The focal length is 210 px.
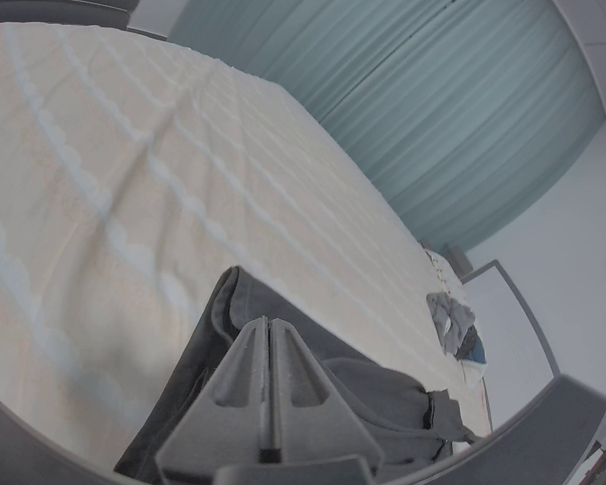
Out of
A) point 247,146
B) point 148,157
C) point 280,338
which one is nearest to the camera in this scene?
point 280,338

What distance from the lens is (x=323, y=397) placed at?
5.5cm

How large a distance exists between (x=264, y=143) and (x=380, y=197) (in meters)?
0.970

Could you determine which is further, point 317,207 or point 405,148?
point 405,148

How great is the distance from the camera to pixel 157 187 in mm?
153

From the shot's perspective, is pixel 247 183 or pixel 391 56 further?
pixel 391 56

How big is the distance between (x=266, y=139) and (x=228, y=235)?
0.929 feet

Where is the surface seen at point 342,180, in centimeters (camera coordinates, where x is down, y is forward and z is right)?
(-19.8, 66.5, 12.9)

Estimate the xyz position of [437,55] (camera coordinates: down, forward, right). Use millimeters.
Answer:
(-1201, 980, 973)

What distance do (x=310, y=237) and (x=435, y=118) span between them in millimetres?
1549

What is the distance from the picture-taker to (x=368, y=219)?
64.2 centimetres

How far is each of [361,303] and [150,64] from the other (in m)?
0.519

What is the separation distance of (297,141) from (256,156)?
0.915ft

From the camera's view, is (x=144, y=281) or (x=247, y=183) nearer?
(x=144, y=281)

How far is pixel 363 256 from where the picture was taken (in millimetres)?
438

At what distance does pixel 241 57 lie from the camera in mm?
1205

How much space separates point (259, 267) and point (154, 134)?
17.8 cm

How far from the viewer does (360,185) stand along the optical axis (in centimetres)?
89.2

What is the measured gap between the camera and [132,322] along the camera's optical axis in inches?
3.90

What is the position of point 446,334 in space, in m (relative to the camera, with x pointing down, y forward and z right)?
(0.297, 0.595, 0.459)

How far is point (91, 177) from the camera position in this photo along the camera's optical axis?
10.3 cm

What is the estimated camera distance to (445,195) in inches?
59.23

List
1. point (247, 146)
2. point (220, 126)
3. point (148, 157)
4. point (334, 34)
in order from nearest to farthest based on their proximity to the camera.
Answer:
point (148, 157)
point (220, 126)
point (247, 146)
point (334, 34)
